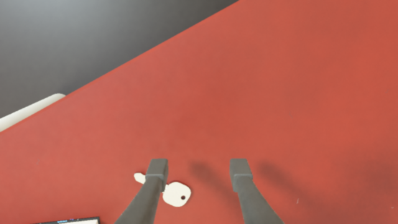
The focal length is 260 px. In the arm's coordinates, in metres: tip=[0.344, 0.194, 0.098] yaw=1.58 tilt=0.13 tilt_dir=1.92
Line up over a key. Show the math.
Key: pixel (171, 191)
Where the gripper would land: (193, 145)
Error right in the picture ≈ -0.017 m
Error up in the picture ≈ -0.034 m
Picture right, in the arm's axes = (cos(yaw), sin(yaw)) = (cos(1.58), sin(1.58)) = (-0.009, 1.000)
Picture up, in the arm's axes = (-sin(yaw), cos(yaw)) = (-1.000, -0.009)
Move = error right * picture right + error up * picture up = -0.017 * (-0.009, 1.000) + (-0.034) * (-1.000, -0.009) = (0.034, -0.017) m
Target = tip + move = (0.344, 0.194) + (0.034, -0.017) = (0.378, 0.177) m
Length of the move = sqrt(0.034^2 + (-0.017)^2) = 0.038 m
Lined up before moving (within 0.02 m)? 0.038 >= 0.02, so no
